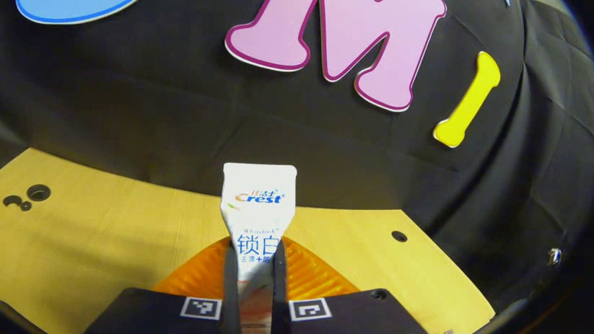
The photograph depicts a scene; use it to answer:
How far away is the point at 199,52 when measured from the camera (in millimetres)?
250

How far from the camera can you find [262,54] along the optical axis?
27.3cm

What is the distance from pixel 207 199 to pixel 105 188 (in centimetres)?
21.5

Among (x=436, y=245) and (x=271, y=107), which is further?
(x=436, y=245)

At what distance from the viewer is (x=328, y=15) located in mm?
253

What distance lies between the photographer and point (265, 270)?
11.8 cm

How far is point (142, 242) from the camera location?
0.951 ft

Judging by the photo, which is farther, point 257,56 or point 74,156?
point 74,156

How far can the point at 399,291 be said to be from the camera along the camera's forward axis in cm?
38.5

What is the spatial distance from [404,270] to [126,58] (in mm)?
700

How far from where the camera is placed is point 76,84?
21.1cm

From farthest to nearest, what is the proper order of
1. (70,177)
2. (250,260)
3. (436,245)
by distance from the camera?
(436,245) → (70,177) → (250,260)

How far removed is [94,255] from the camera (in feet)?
0.710

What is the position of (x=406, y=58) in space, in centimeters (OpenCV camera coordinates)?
(20.0, -20.2, 32.8)

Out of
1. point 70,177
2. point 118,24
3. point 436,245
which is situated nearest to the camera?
point 118,24

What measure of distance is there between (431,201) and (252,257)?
0.788 m

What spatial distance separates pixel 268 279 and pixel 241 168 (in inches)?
3.11

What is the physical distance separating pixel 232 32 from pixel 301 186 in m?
0.357

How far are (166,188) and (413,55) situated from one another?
1.833 feet

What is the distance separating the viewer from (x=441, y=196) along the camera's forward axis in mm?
725

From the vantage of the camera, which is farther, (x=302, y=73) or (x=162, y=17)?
(x=302, y=73)

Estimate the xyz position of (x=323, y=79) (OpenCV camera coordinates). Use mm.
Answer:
(44, -147, 325)

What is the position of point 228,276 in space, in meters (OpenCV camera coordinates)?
(-0.030, 0.061, 0.096)
